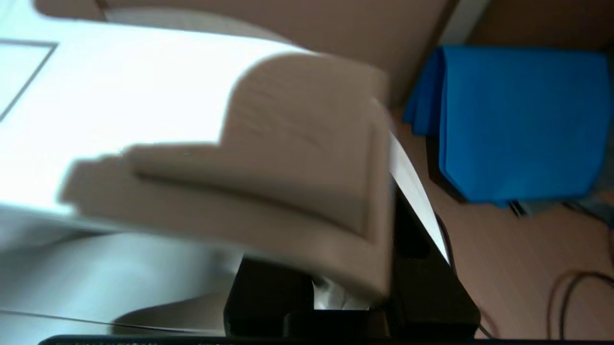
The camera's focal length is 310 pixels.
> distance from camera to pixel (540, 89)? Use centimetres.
49 centimetres
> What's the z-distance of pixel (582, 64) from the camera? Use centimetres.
52 centimetres
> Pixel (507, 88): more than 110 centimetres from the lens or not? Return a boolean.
false
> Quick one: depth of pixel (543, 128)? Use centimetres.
49 centimetres
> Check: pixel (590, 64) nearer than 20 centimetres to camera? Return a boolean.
false
